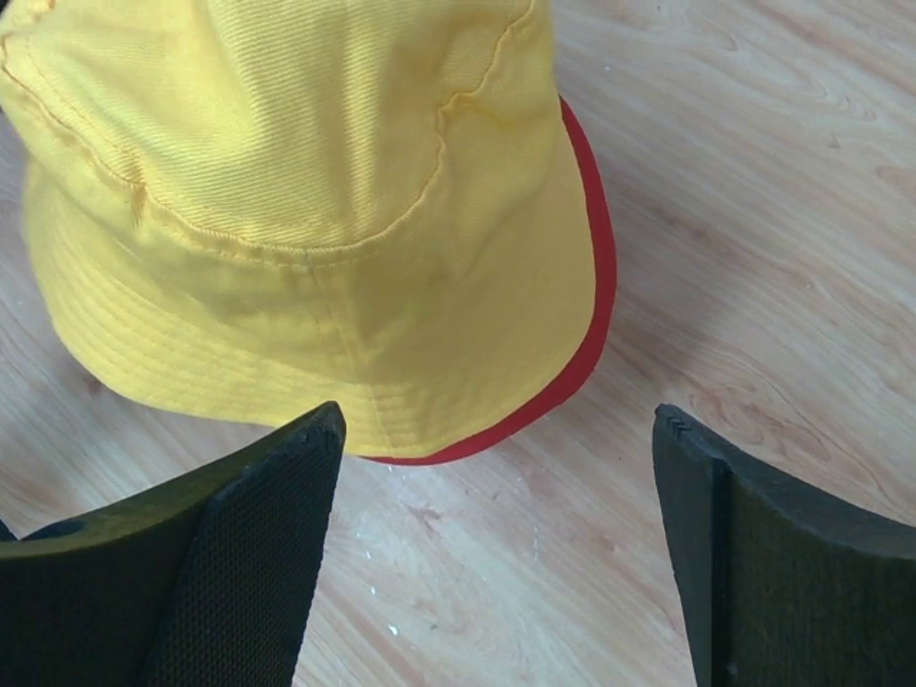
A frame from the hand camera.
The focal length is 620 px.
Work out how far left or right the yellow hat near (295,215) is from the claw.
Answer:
Around 4 cm left.
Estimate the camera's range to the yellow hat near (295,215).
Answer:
It's 13 cm away.
